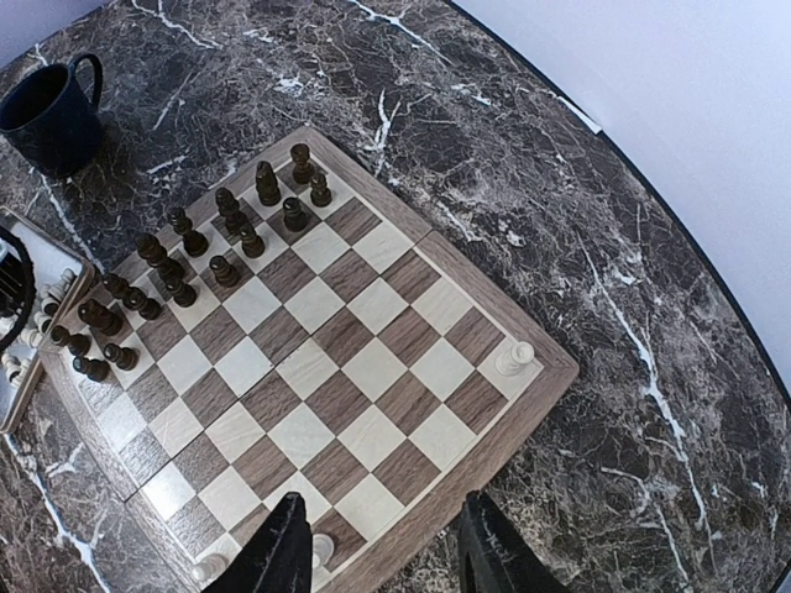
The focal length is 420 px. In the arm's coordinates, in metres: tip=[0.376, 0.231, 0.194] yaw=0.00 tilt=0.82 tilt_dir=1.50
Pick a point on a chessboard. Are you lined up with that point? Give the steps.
Chessboard: at (339, 377)
Spot straight below the gripper: (366, 479)
Gap right in the picture ≈ -0.017 m
Gap up in the picture ≈ 0.063 m
Picture right, in the arm's axes = (cos(yaw), sin(yaw)) = (cos(0.00), sin(0.00)) = (1.000, 0.000)
Picture up, in the arm's axes = (-sin(yaw), cos(yaw)) = (0.000, 1.000)
Move = gap right × picture right + gap up × picture up = -0.017 × (1.000, 0.000) + 0.063 × (0.000, 1.000) = (-0.017, 0.063) m
Goal = tip + move = (0.376, 0.231) + (-0.017, 0.063) = (0.359, 0.294) m
Distance to move = √((-0.017)² + 0.063²) = 0.065 m
Lined up (within 0.02 m)? 0.065 ≥ 0.02, so no
